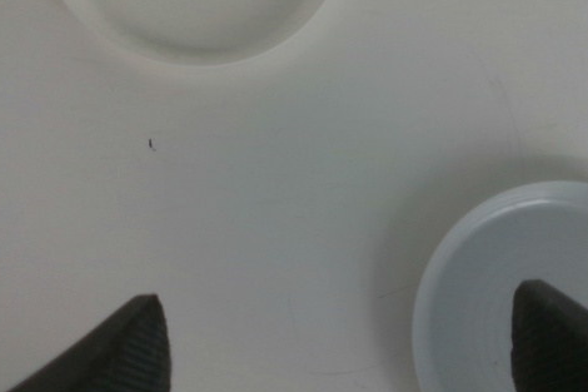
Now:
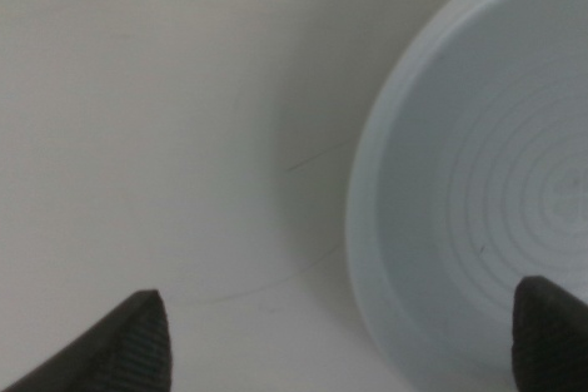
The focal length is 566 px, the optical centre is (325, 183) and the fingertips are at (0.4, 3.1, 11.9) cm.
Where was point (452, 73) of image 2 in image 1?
[471, 253]
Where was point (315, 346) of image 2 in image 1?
out of view
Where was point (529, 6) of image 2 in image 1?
[513, 220]
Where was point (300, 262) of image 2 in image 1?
[383, 356]
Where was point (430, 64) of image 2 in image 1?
[459, 246]
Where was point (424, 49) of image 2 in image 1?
[456, 238]
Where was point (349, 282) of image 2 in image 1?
[413, 374]
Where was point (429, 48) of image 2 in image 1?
[459, 237]
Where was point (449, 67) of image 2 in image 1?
[470, 249]
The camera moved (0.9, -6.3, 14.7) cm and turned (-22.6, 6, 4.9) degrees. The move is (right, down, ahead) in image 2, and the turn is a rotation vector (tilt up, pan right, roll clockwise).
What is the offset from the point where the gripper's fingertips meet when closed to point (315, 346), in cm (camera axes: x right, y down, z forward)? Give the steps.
Match in image 1: out of view, so can't triangulate
Depth ≈ 20.6 cm
Right of the camera = (x - centre x) · depth / focal length = (315 - 325) · 20.6 / 566 = -0.4 cm
Down from the camera = (y - centre y) · depth / focal length = (346 - 183) · 20.6 / 566 = 5.9 cm
Offset = (right, down, depth) - fingertips = (-0.4, 5.9, 20.6) - (0.4, 3.1, 11.9) = (-0.8, 2.8, 8.7) cm
Is that point where the fingertips would close? no
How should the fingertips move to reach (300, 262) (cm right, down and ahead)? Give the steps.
Match in image 1: (383, 356)
Lens distortion: small
With the camera's turn undone = (383, 356) rotated by (22.6, -6, -4.9) degrees = (326, 124)
Disparity in y = 124 - 262 = -138 px
Pixels from centre = 124 - 183 = -59 px
Depth = (focal length · move down - pixels from centre · move ahead) / disparity = (566 · (-6.3) - (-59) · 14.7) / (-138) = (-3565.8 - (-867.3)) / (-138) = -2698.5 / (-138) = 19.6 cm
Right of the camera = (x - centre x) · depth / focal length = (300 - 325) · 19.6 / 566 = -0.9 cm
Down from the camera = (y - centre y) · depth / focal length = (262 - 183) · 19.6 / 566 = 2.7 cm
Offset = (right, down, depth) - fingertips = (-0.9, 2.7, 19.6) - (0.4, 3.1, 11.9) = (-1.3, -0.4, 7.7) cm
Is that point where the fingertips would close? no
